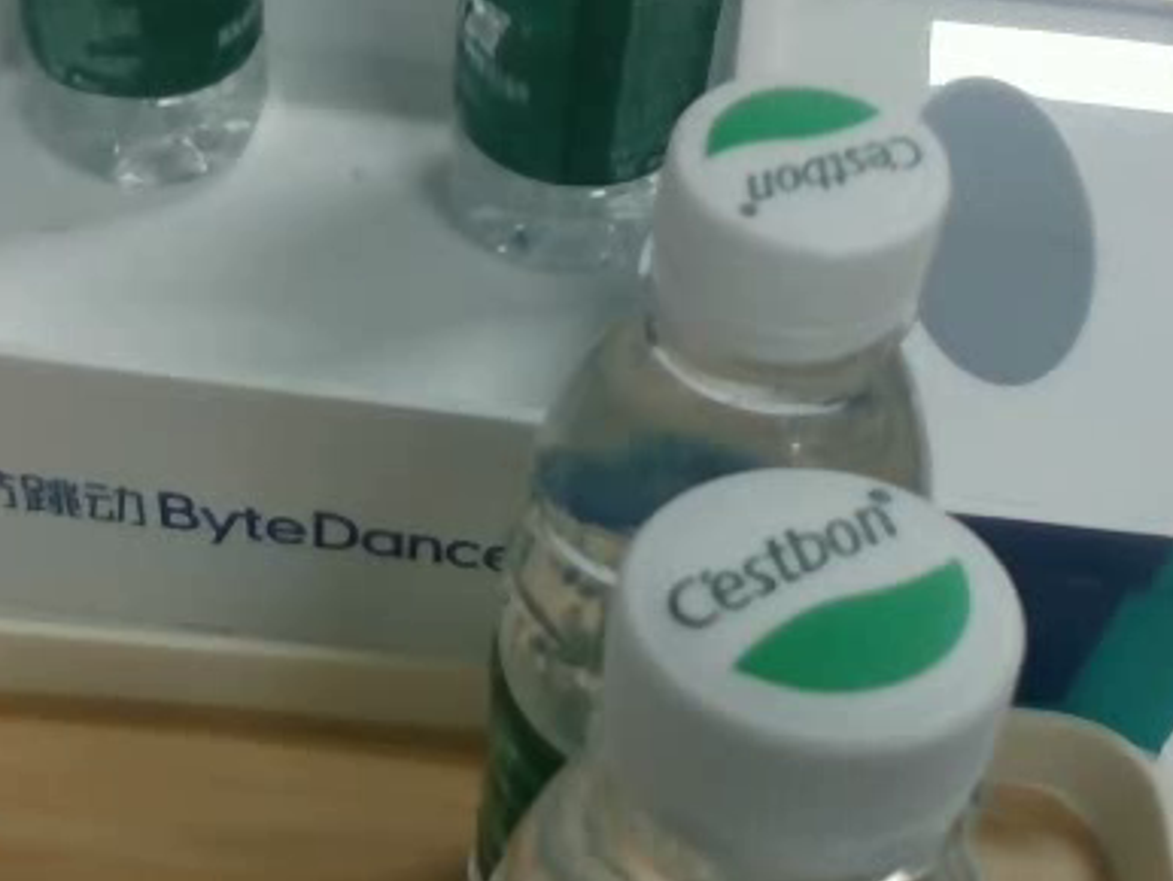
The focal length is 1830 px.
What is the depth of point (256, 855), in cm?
37.2
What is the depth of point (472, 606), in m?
0.387
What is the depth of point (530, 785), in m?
0.289
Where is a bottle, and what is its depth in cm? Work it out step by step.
Position in the image: (144, 22)
Opposite edges: (34, 60), (262, 60)
Apparent span = 262 - 34 = 228 px
Actual span ~ 5.7 cm
Distance from the camera = focal length * actual span / apparent span = 1830 * 5.7 / 228 = 45.8 cm
